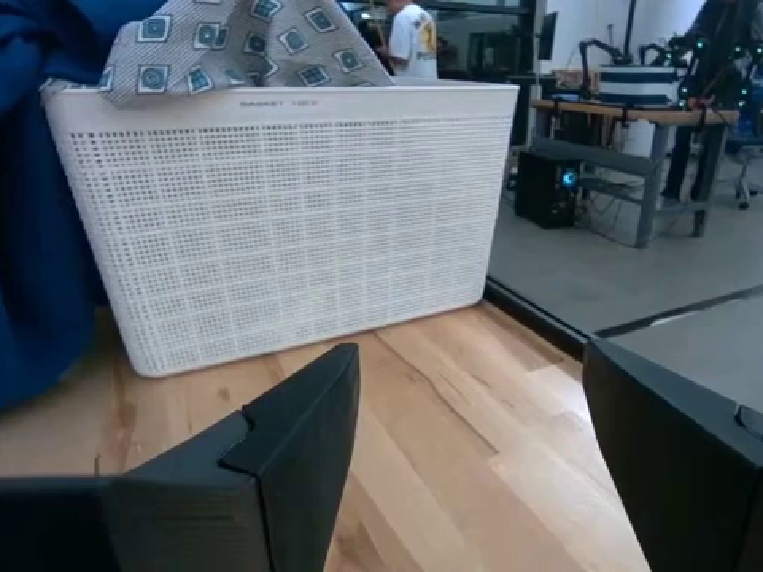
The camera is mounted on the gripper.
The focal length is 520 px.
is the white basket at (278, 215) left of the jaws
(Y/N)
Y
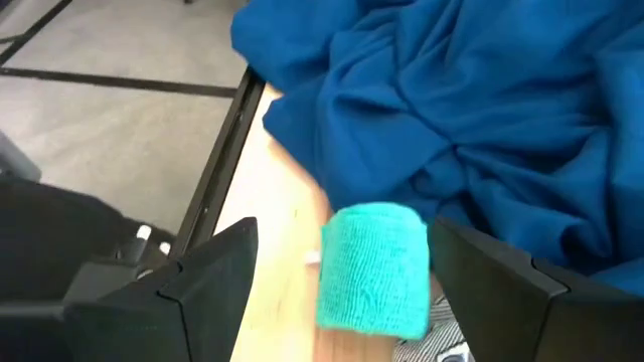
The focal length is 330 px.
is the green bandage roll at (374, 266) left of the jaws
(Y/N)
N
